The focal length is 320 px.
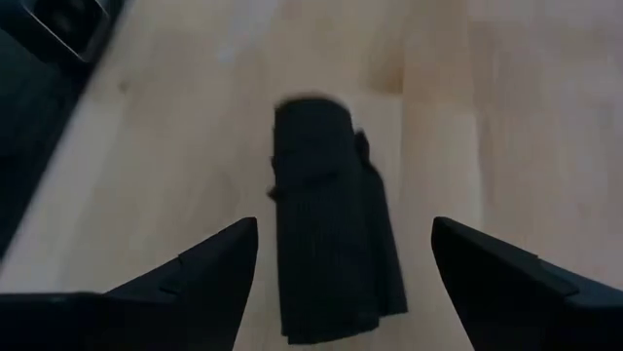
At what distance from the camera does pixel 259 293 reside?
153 mm

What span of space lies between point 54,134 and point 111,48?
2.73 inches

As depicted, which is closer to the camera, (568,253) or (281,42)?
(568,253)

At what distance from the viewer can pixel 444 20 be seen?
0.691ft

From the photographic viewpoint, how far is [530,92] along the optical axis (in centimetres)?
18.7

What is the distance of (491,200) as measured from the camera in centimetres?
16.4

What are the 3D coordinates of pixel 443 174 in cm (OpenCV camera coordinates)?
(7.0, -0.2, 17.1)

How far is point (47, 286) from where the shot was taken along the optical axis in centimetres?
15.8

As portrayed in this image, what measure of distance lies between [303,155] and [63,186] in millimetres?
144

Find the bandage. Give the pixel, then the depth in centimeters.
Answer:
(331, 214), 12.9 centimeters

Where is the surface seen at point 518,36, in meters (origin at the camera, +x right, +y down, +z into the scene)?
(0.132, -0.091, 0.203)

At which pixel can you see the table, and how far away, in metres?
(506,117), 0.182 metres

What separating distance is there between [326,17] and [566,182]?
0.176 meters

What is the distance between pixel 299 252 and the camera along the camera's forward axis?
0.413 ft

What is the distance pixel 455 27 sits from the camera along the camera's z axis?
20.8 cm

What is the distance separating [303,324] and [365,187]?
6.3 cm

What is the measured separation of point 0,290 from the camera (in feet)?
0.520

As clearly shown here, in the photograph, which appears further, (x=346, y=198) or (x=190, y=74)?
(x=190, y=74)

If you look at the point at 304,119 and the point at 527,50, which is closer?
the point at 304,119
